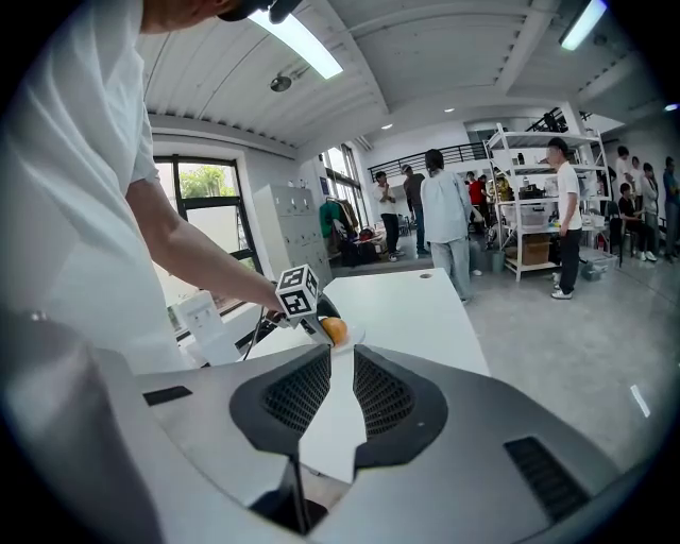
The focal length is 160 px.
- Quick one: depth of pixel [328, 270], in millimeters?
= 2896
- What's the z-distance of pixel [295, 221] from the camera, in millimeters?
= 2268
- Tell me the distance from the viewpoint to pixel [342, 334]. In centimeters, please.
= 39.5
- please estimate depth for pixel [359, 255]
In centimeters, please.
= 328.0
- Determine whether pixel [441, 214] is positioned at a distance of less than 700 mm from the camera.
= no
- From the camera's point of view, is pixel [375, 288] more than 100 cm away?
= no
